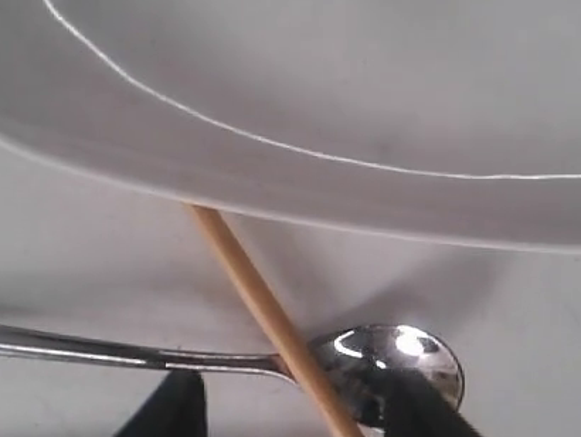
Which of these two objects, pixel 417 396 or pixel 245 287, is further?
pixel 245 287

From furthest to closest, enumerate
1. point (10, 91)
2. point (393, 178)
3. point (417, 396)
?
point (393, 178) > point (10, 91) > point (417, 396)

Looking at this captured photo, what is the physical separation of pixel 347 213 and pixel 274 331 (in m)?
0.038

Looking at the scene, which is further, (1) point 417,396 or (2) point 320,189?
(2) point 320,189

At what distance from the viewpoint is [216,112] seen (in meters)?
0.186

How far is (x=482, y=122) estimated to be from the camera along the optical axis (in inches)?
7.94

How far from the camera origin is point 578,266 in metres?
0.212

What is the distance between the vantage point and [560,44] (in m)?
0.202

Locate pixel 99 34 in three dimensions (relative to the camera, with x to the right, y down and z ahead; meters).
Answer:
(-0.049, -0.047, 0.180)

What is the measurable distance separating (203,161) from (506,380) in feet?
0.359

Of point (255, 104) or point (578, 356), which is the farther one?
point (578, 356)

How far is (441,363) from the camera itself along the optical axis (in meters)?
0.199

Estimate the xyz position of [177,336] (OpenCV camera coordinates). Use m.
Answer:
(-0.030, 0.031, 0.183)

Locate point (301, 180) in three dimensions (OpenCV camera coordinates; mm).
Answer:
(3, -10, 191)

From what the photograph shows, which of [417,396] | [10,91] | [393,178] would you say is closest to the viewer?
[417,396]

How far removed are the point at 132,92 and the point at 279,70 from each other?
0.130ft

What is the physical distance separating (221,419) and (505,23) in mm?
135

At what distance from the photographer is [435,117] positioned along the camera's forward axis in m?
0.200

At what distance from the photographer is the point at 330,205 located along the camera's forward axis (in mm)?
190

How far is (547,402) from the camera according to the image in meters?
0.209

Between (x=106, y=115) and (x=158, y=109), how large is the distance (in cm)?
1.3

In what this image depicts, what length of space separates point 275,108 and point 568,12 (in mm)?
88

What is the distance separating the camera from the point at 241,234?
187 millimetres
